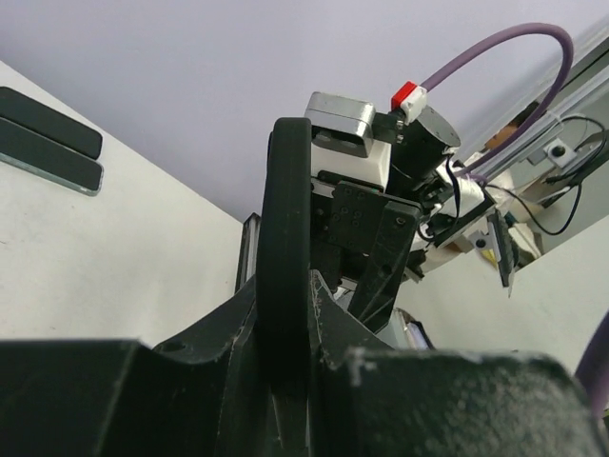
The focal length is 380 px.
**Question:** Give the depth of the point at (499, 371) relative to the camera. Round it. Spell it out.
**Answer:** three centimetres

**Question:** At what distance from the camera does the point at (103, 47) appear? Round it. Spell it out.
**Answer:** sixty-four centimetres

**Question:** Has the point at (276, 270) got more than 17 centimetres of space between it and the camera? Answer yes or no.
**Answer:** no

**Question:** Verify: the point at (231, 15) has smaller depth from the camera than the point at (362, 90). Answer yes or no.
**Answer:** yes

**Question:** From where the camera stands, is the point at (478, 338) or the point at (598, 124) closer?
**Answer:** the point at (598, 124)

